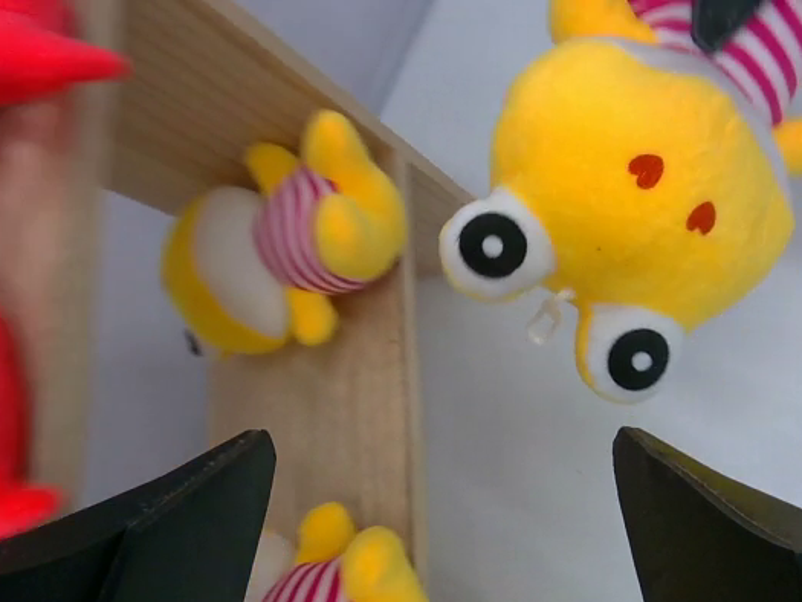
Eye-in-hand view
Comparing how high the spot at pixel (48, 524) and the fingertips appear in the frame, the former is lower.
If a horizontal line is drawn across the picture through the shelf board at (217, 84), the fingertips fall below it.
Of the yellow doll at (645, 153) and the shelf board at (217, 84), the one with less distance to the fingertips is the yellow doll.
